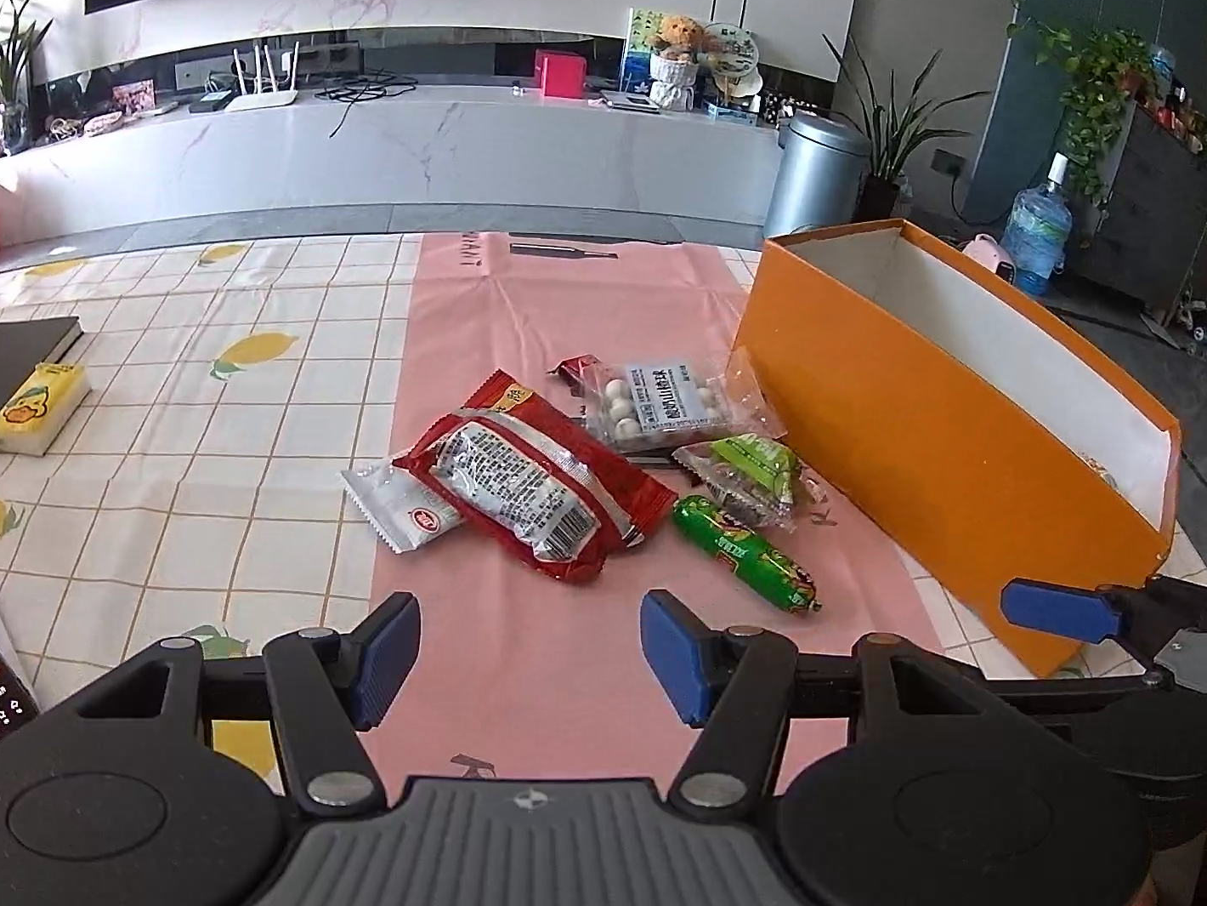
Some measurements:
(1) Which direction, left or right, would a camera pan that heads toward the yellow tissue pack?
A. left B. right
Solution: A
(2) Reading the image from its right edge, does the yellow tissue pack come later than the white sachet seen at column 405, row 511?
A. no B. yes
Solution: B
